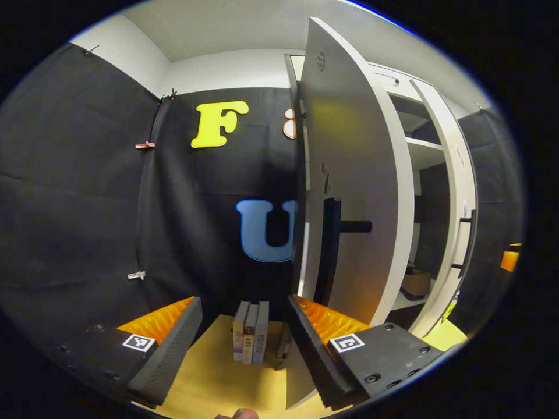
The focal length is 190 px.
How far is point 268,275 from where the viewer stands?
848 mm

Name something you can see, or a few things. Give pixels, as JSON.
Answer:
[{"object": "wooden floor", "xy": [216, 377]}]

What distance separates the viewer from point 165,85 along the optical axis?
80.4cm

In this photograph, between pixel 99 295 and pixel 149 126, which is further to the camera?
pixel 149 126

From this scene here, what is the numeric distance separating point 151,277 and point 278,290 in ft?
2.051

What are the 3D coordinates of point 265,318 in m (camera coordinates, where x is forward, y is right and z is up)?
(0.475, -0.027, -0.375)

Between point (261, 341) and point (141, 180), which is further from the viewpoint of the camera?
point (141, 180)

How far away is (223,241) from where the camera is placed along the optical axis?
0.822 metres

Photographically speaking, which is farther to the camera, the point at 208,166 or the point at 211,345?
the point at 208,166

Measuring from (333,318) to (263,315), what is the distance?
498 millimetres

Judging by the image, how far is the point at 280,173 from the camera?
839 mm

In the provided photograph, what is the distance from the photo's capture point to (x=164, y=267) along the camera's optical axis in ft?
2.358

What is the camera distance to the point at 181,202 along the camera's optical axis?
772 mm

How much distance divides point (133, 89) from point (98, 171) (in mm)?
527

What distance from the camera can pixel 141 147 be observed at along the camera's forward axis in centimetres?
65.5

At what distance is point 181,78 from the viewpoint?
0.826 metres

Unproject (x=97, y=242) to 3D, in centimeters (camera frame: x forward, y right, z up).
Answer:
(41.9, -64.6, -13.8)

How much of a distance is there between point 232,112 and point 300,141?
2.260ft
